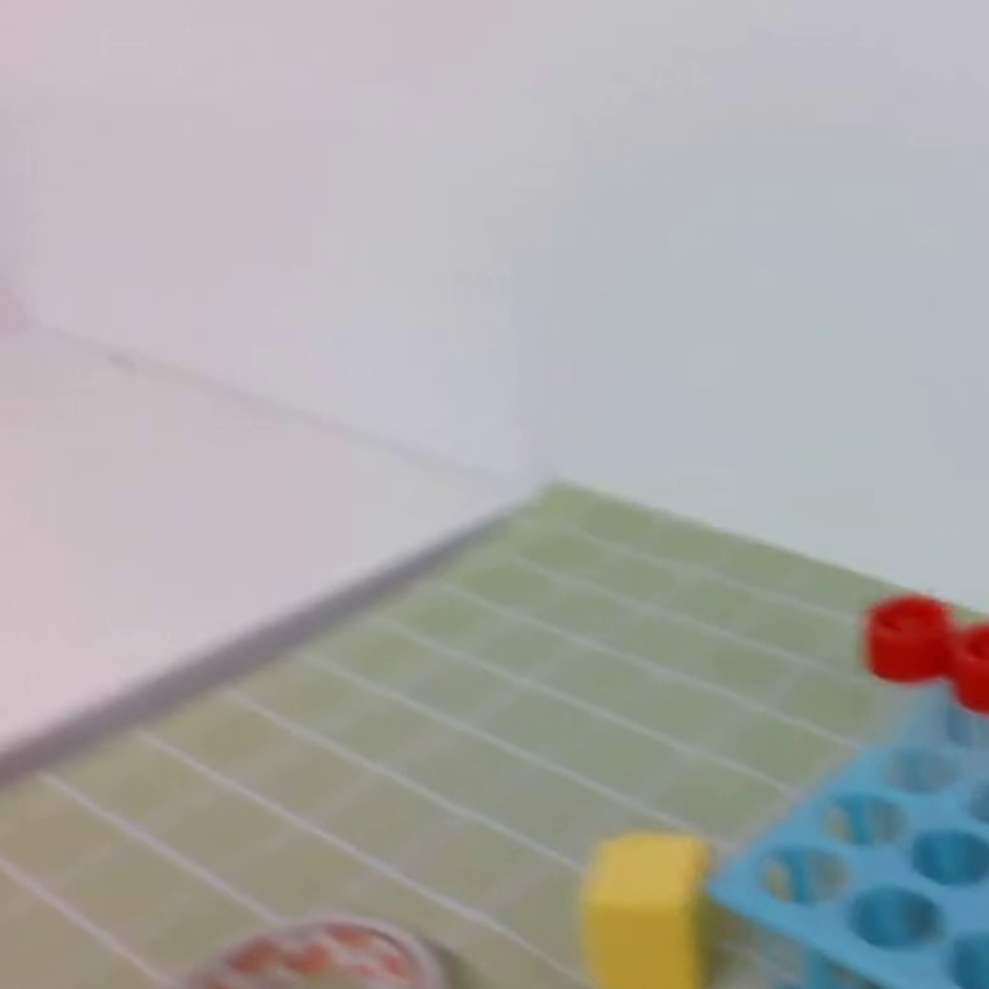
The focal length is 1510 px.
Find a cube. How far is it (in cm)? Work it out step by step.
Position in the image: (643, 907)
Opposite edges: (582, 914), (705, 916)
Apparent span = √((705 - 582)² + (916 - 914)²) = 123 px
Actual span ≈ 3.5 cm
Depth = focal length · actual span / apparent span = 1510 · 3.5 / 123 = 43.0 cm
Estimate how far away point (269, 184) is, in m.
0.760
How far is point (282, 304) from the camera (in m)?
0.791
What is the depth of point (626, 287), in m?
0.633
